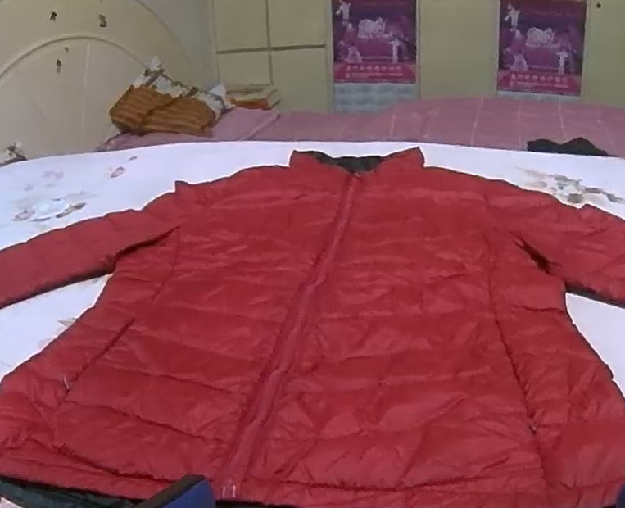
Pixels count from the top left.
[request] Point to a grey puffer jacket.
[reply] I can't find the grey puffer jacket in this picture.
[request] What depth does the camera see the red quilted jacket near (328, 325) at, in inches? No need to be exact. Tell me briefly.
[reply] Maybe 17 inches.
